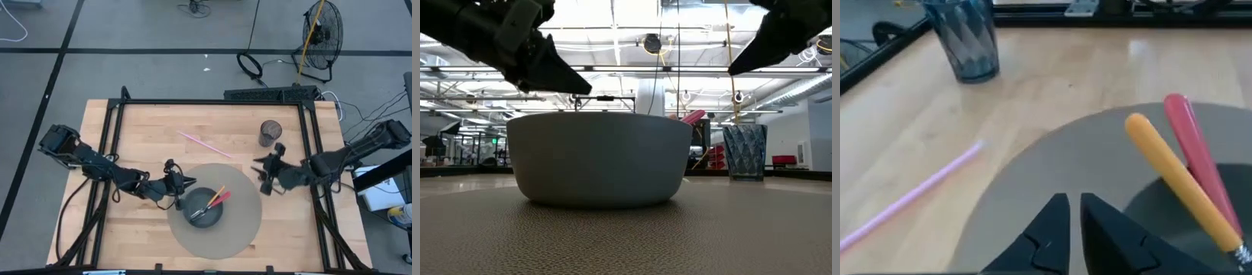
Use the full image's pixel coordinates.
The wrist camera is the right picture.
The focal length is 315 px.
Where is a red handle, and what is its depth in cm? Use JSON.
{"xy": [1202, 161], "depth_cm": 19.1}
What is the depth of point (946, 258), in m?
0.241
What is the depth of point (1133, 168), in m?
0.288
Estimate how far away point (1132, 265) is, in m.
0.061
